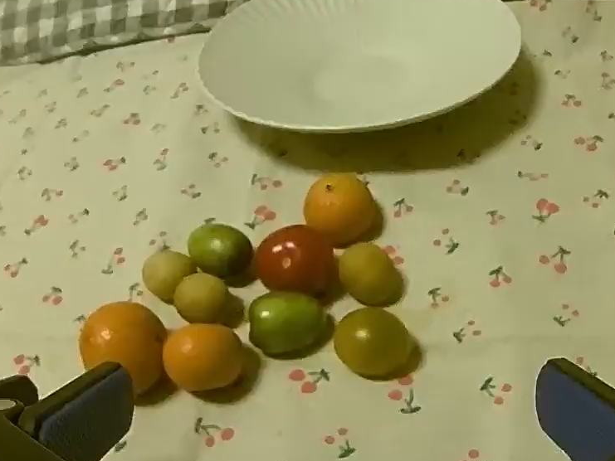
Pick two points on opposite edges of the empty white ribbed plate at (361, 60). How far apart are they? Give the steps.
True size ~ 21.1 cm
Edges: (198, 60), (522, 42)
Size in pixels = sqrt((522 - 198)**2 + (60 - 42)**2) = 324 px
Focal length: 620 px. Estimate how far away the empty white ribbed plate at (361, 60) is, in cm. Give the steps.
Depth = focal length * true size / size in pixels = 620 * 21.1 / 324 = 40.4 cm
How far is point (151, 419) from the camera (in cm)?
25.4
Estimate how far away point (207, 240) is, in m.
0.301
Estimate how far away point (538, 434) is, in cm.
22.6
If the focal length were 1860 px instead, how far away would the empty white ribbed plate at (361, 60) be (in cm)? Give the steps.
Depth = focal length * true size / size in pixels = 1860 * 21.1 / 324 = 121.1 cm
